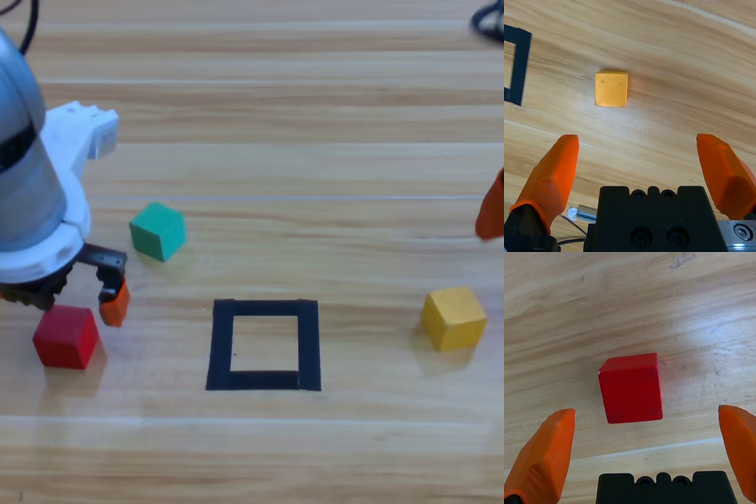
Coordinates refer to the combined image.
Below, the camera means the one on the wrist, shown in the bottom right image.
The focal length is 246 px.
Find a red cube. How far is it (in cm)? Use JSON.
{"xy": [630, 387], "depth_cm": 16.3}
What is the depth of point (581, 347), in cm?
19.8
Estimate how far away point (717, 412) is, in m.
0.21
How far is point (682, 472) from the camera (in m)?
0.24
